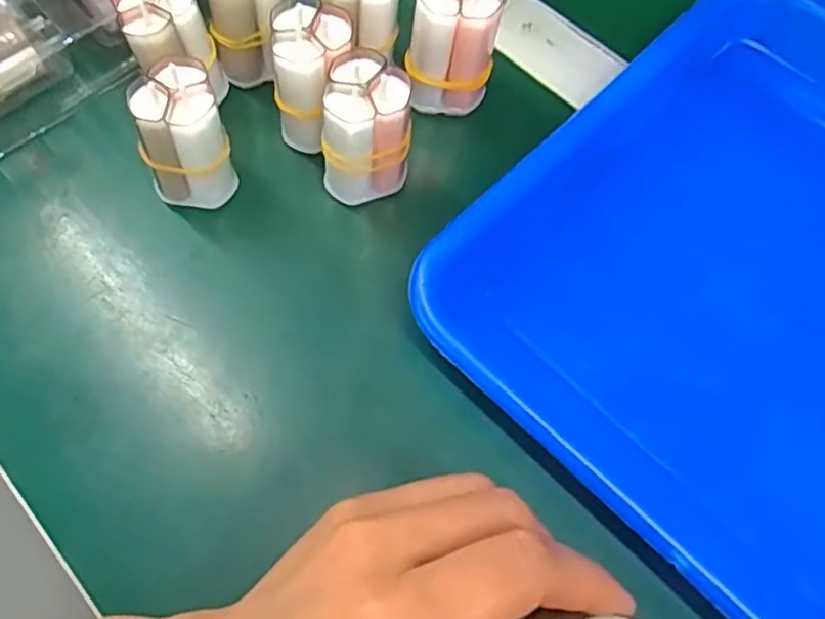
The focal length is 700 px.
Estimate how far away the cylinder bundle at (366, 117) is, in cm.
29.1
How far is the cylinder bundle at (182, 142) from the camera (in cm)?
29.2
